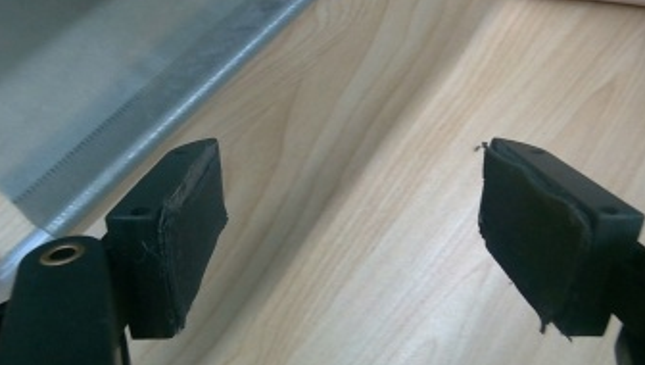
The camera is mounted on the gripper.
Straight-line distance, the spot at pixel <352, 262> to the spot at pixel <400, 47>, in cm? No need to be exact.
Roughly 13 centimetres in a straight line.
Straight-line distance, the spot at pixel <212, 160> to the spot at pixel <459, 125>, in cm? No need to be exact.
Roughly 16 centimetres in a straight line.
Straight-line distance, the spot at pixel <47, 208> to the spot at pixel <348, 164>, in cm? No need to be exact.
Roughly 14 centimetres in a straight line.
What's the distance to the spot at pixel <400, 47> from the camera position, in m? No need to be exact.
Roughly 0.24 metres from the viewpoint.
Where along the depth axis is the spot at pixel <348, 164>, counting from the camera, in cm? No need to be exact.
21 centimetres, roughly.
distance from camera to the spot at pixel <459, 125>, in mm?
Close to 228 millimetres.
